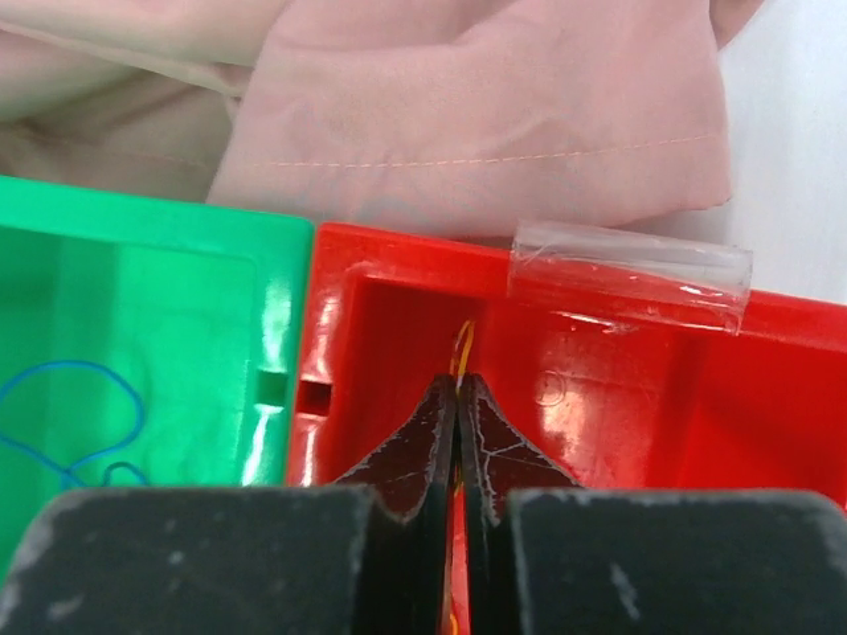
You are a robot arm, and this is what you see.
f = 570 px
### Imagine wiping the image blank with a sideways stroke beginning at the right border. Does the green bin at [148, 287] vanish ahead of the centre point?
no

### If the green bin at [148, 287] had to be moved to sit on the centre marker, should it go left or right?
right

